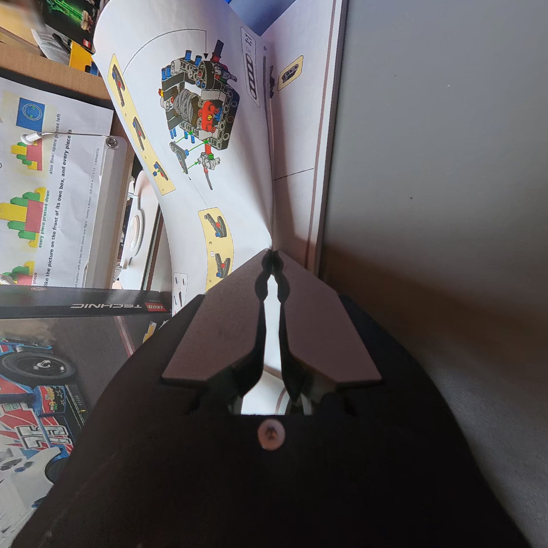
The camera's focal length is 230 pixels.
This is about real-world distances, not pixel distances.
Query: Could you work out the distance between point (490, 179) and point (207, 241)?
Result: roughly 7.4 inches
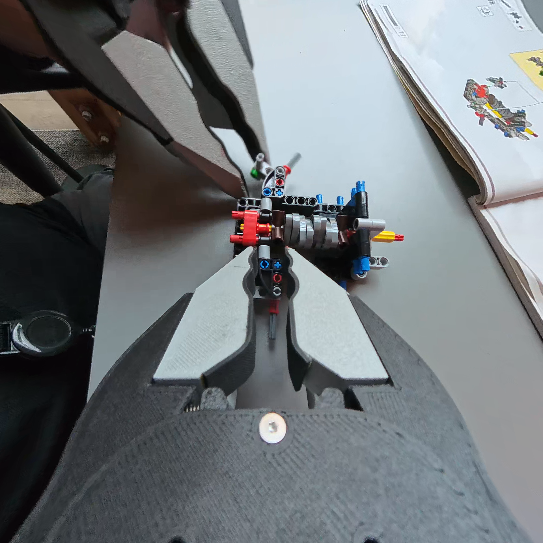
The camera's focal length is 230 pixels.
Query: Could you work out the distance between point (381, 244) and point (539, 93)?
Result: roughly 9.4 inches
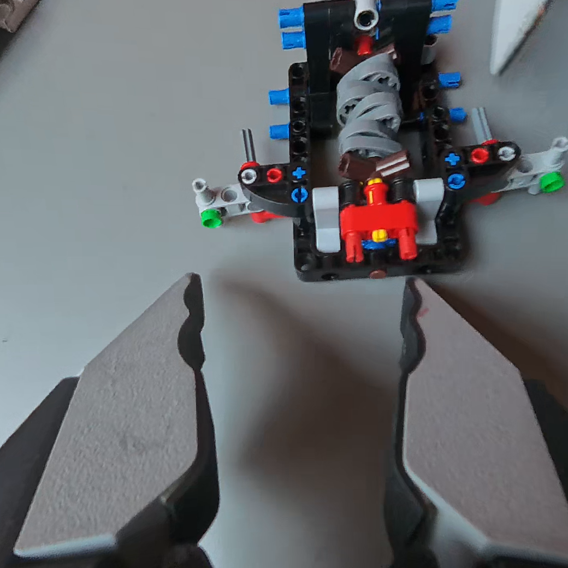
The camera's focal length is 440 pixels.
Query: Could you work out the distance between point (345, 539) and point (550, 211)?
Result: roughly 5.2 inches
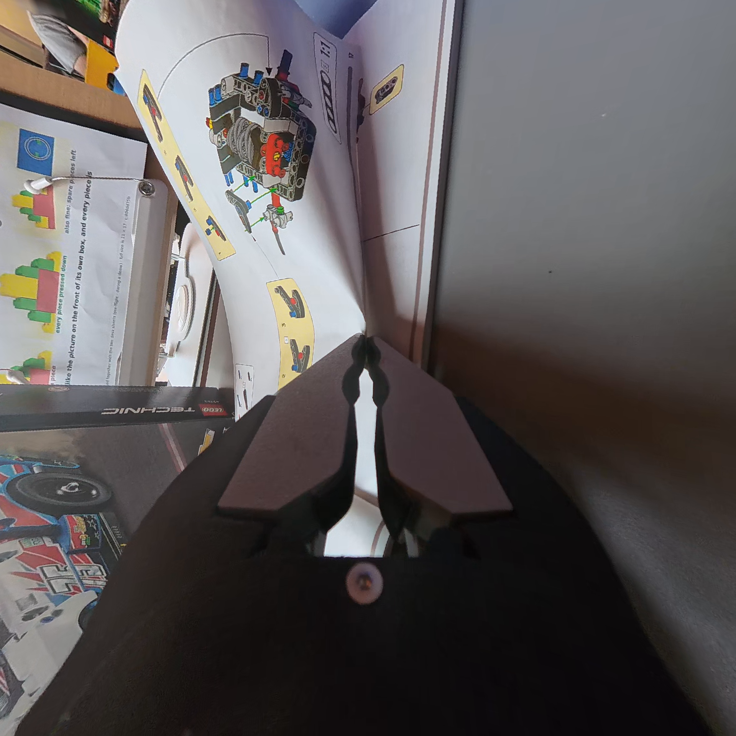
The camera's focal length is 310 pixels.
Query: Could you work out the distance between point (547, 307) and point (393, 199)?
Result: roughly 3.6 inches
